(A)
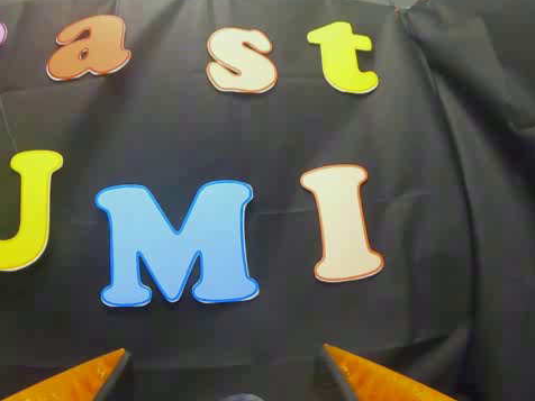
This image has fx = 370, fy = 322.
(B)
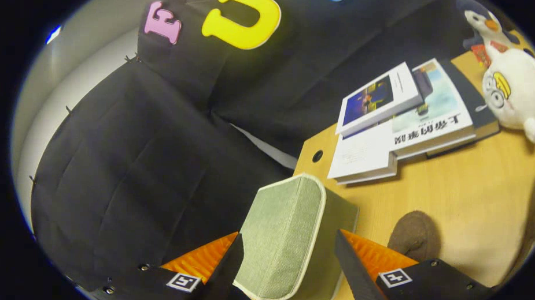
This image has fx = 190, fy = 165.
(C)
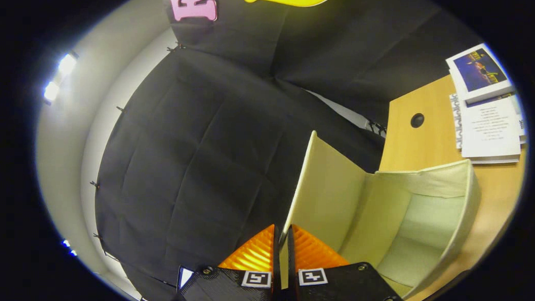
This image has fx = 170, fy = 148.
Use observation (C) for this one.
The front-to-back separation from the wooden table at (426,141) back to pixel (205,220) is 17 inches.
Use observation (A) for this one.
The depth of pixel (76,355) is 27 inches.
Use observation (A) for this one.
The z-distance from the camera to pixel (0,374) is 24 inches.
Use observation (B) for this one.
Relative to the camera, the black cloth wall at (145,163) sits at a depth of 35 inches.
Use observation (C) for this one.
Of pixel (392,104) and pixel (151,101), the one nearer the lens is pixel (392,104).
